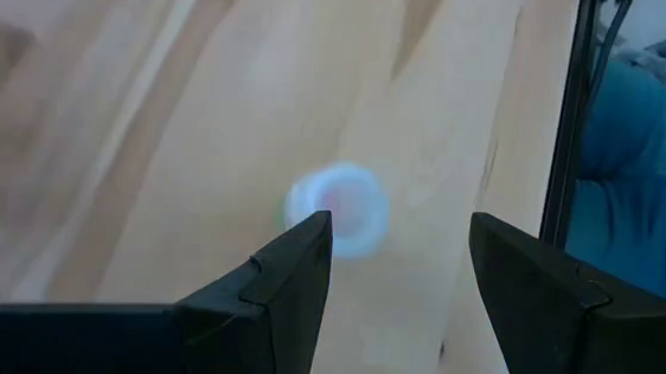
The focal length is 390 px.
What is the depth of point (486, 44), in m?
0.243
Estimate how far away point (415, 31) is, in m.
0.223
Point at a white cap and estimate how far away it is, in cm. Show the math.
Position in the image: (340, 189)
Opposite edges: (298, 180), (385, 234)
Apparent span = √((385 - 298)² + (234 - 180)²) = 102 px
True span ≈ 5.2 cm
Distance from the camera = focal length × true span / apparent span = 390 × 5.2 / 102 = 19.9 cm
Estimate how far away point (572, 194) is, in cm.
25.3
